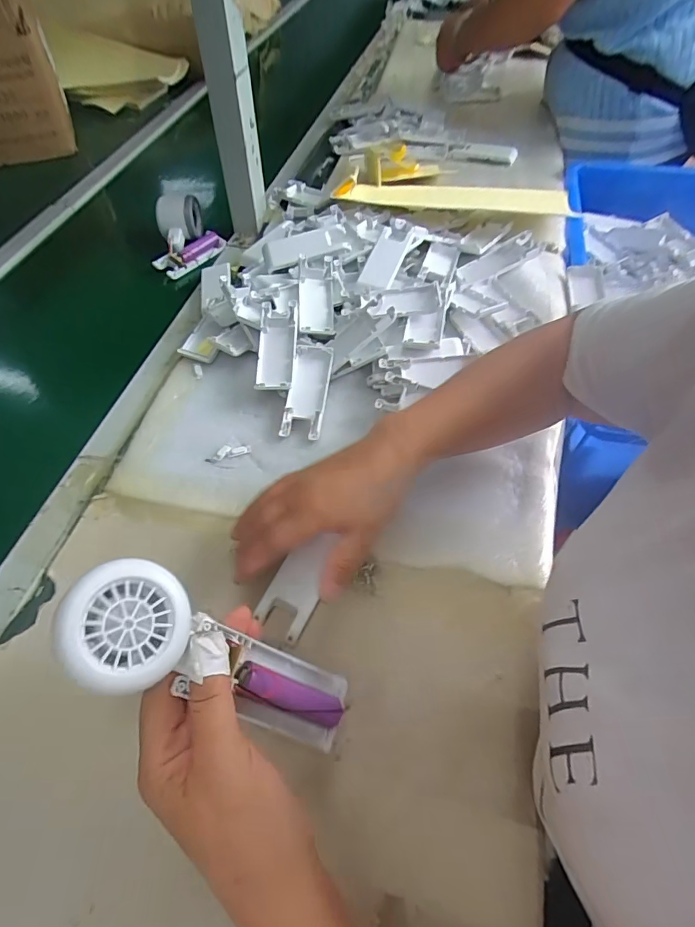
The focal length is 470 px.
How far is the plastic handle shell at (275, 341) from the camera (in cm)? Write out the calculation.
Endpoints: (268, 301), (260, 389)
Real size ~ 9.2 cm
Size in pixels = sqrt((268 - 260)**2 + (389 - 301)**2) = 88 px
Depth = focal length * real size / size in pixels = 470 * 9.2 / 88 = 49.1 cm
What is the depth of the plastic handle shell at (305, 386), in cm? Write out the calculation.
Endpoints: (327, 345), (308, 440)
Real size ~ 9.7 cm
Size in pixels = sqrt((327 - 308)**2 + (440 - 345)**2) = 97 px
Depth = focal length * real size / size in pixels = 470 * 9.7 / 97 = 47.0 cm
